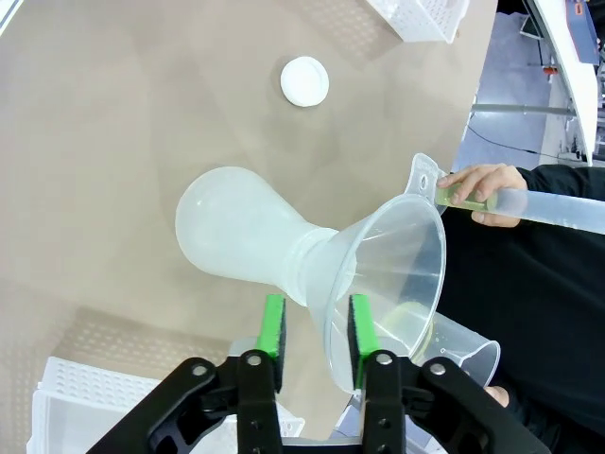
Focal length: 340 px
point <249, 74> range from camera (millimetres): 311
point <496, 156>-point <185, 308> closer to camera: point <185, 308>
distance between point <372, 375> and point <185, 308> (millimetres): 273
